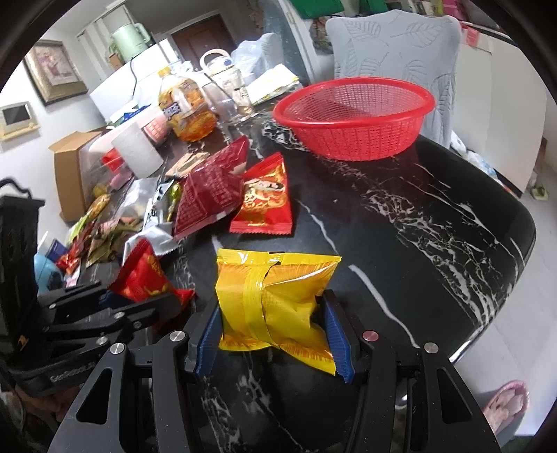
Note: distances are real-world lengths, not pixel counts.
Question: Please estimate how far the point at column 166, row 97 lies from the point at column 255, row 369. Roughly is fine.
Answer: About 48 centimeters apart.

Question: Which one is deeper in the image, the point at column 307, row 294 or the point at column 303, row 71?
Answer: The point at column 303, row 71, I'd say.

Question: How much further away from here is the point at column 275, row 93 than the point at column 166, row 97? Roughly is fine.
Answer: Roughly 9 centimeters farther from the camera.

